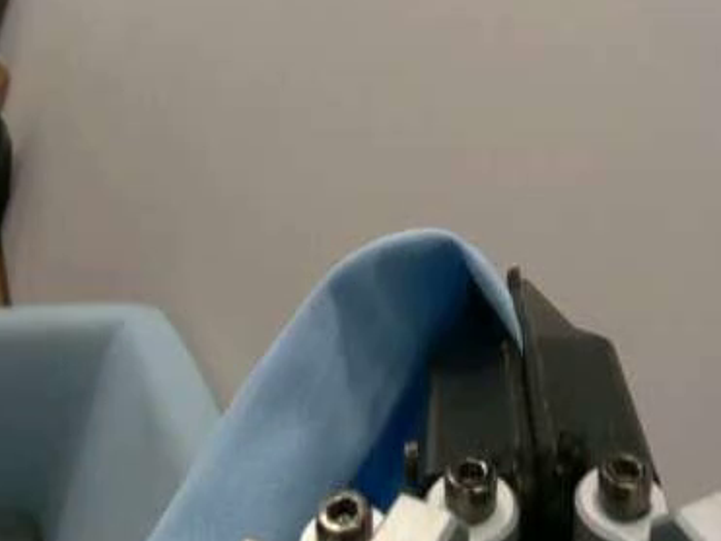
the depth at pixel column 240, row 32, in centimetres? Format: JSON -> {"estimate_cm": 152.8}
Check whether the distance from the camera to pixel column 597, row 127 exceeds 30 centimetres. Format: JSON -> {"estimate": true}
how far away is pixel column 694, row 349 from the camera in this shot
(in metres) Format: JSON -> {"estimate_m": 0.551}
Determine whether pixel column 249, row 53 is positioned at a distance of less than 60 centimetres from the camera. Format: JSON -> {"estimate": false}
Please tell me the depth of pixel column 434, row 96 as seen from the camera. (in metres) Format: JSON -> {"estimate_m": 0.931}
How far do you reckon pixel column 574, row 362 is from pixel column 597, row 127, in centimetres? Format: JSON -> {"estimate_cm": 63.3}
